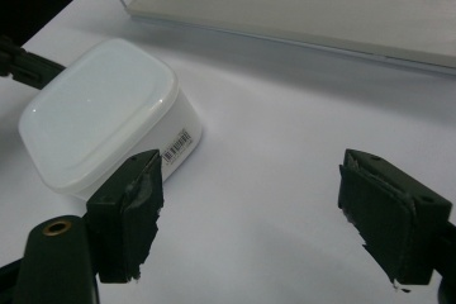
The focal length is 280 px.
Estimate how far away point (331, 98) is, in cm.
21.5
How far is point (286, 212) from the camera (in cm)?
18.3
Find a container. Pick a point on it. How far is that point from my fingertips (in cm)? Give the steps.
Where the fingertips would meet: at (249, 167), depth ≈ 11.2 cm
Container: at (110, 110), depth ≈ 19.0 cm
Ahead = object depth - fingertip depth = 19.0 - 11.2 = 7.8 cm
Right of the fingertips ≈ -9.0 cm
Down from the fingertips ≈ -3.5 cm
Straight-line distance = sqrt(ahead^2 + right^2 + down^2) = sqrt(7.8^2 + (-9.0)^2 + (-3.5)^2) = 12.4 cm
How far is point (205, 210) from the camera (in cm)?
20.2
